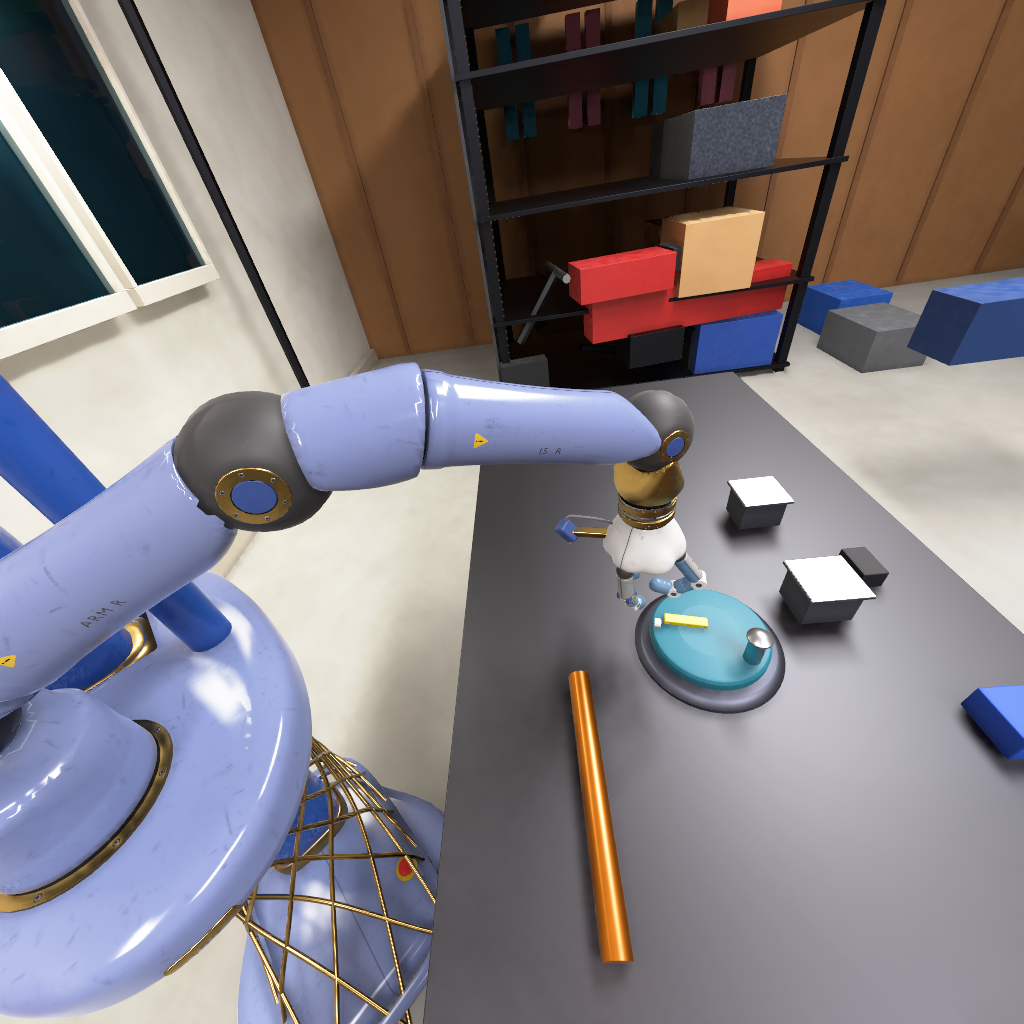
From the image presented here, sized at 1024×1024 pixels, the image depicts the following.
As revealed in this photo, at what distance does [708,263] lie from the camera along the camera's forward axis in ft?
8.51

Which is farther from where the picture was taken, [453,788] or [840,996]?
[453,788]

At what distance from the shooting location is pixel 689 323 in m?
2.89

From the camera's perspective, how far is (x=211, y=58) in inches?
100.20

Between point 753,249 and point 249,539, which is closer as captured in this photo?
point 249,539

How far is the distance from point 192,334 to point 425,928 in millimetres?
2665

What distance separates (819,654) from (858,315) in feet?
11.76

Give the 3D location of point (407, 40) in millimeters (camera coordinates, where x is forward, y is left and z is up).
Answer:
(3145, 787, 3549)

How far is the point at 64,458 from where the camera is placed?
0.39m

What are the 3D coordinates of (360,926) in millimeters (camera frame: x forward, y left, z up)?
(862, 313, -855)

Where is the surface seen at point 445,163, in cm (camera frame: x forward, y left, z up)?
(359.5, 57.2, 299.9)

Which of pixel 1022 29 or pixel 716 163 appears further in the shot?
pixel 1022 29

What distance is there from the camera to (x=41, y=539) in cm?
26.4

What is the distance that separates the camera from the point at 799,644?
1.852 feet

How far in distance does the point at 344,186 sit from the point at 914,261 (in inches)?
213.78

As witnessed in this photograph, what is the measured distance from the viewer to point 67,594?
258mm

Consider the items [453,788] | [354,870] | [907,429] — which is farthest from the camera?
[907,429]

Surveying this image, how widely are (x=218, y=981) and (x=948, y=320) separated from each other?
3.05 m

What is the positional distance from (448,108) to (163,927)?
4718 mm

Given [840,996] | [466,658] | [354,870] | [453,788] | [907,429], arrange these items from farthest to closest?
1. [907,429]
2. [354,870]
3. [466,658]
4. [453,788]
5. [840,996]

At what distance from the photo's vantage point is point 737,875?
398 mm

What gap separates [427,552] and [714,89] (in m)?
4.06

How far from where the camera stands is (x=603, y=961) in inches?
13.90
